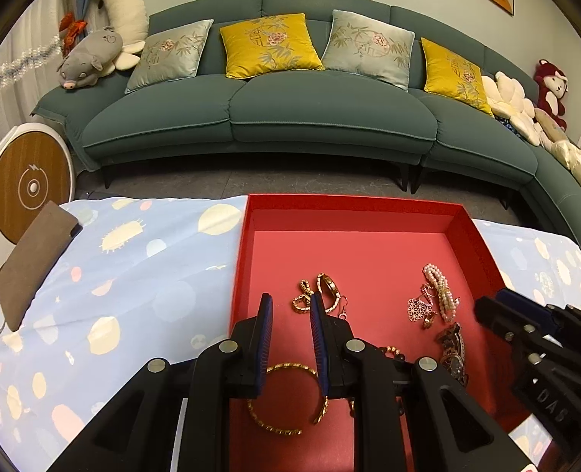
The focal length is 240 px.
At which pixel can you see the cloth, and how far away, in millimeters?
[138,276], 204 millimeters

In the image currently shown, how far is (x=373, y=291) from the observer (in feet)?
0.675

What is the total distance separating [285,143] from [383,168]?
1.787ft

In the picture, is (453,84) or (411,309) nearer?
(411,309)

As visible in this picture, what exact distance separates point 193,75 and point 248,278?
1.044 meters

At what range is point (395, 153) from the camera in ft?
2.467

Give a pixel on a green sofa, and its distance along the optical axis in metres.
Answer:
[291, 112], 0.653 metres

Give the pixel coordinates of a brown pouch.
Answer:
(34, 261)

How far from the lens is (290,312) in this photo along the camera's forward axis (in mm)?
192

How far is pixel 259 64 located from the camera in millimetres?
791

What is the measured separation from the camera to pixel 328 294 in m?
0.196

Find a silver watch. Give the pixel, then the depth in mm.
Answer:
[454,349], 152 mm

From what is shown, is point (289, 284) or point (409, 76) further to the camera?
point (409, 76)

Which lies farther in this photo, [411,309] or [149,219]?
[149,219]

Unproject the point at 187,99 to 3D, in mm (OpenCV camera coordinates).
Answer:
(-354, -474, 666)

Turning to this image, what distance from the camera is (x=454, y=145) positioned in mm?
654

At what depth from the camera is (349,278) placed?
0.215m

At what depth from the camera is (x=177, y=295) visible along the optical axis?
0.197 m

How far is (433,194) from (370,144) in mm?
469

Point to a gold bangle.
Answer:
[287,399]

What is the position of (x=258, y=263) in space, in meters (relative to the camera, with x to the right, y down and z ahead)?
(-0.031, 0.026, 0.222)

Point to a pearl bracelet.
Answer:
(440, 288)

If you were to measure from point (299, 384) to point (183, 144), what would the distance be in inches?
32.37
